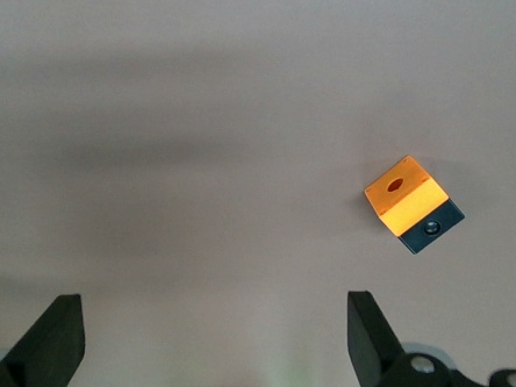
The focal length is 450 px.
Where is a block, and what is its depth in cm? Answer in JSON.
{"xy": [407, 198], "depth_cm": 48.7}
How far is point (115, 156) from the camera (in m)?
0.556
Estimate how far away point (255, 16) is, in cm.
50.5
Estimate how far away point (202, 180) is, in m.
0.564
